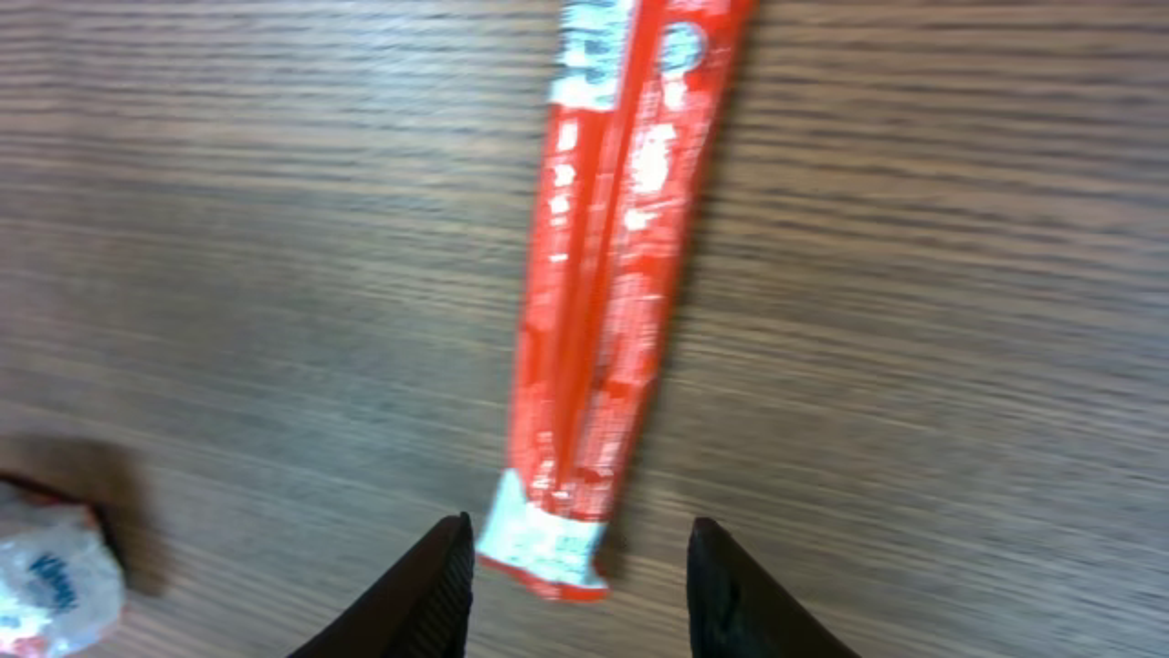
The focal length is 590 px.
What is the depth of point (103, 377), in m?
0.184
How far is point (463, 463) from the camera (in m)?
0.152
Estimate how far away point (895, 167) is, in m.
0.103
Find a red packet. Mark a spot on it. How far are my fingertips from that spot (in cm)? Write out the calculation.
Where the fingertips would meet: at (577, 544), depth ≈ 9.5 cm
Red packet: at (647, 57), depth ≈ 10.1 cm
Ahead = object depth - fingertip depth = 10.1 - 9.5 = 0.6 cm
Right of the fingertips ≈ 1.2 cm
Down from the fingertips ≈ -8.1 cm
Distance = √(ahead² + right² + down²) = √(0.6² + 1.2² + (-8.1)²) = 8.2 cm
